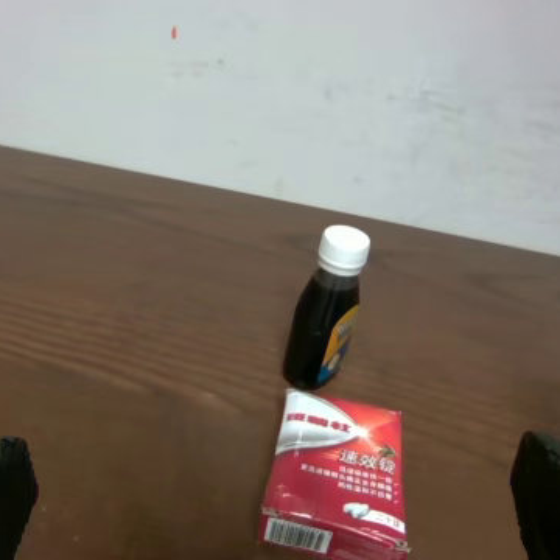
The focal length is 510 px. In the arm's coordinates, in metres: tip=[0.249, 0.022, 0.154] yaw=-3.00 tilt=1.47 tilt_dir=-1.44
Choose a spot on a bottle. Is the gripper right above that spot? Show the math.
Bottle: pixel (325, 313)
Where the gripper would land: below the image
Error right in the image ≈ 0.057 m
Error up in the image ≈ 0.200 m
Image right, in the arm's axes = (cos(yaw), sin(yaw)) = (cos(-3.00), sin(-3.00)) = (-0.990, -0.141)
Image up, in the arm's axes = (-sin(yaw), cos(yaw)) = (0.141, -0.990)
Move = error right * image right + error up * image up = 0.057 * (-0.990, -0.141) + 0.200 * (0.141, -0.990) = (-0.028, -0.206) m
Target = tip + move = (0.249, 0.022) + (-0.028, -0.206) = (0.221, -0.184) m
Distance to move = sqrt((-0.028)^2 + (-0.206)^2) = 0.208 m
Lined up (within 0.02 m)? 0.208 >= 0.02, so no
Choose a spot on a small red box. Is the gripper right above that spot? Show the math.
Small red box: pixel (332, 506)
Where the gripper would land: below the image
Error right in the image ≈ 0.055 m
Error up in the image ≈ 0.083 m
Image right, in the arm's axes = (cos(yaw), sin(yaw)) = (cos(-3.00), sin(-3.00)) = (-0.990, -0.141)
Image up, in the arm's axes = (-sin(yaw), cos(yaw)) = (0.141, -0.990)
Move = error right * image right + error up * image up = 0.055 * (-0.990, -0.141) + 0.083 * (0.141, -0.990) = (-0.043, -0.090) m
Target = tip + move = (0.249, 0.022) + (-0.043, -0.090) = (0.206, -0.068) m
Distance to move = sqrt((-0.043)^2 + (-0.090)^2) = 0.100 m
Lined up (within 0.02 m)? 0.100 >= 0.02, so no
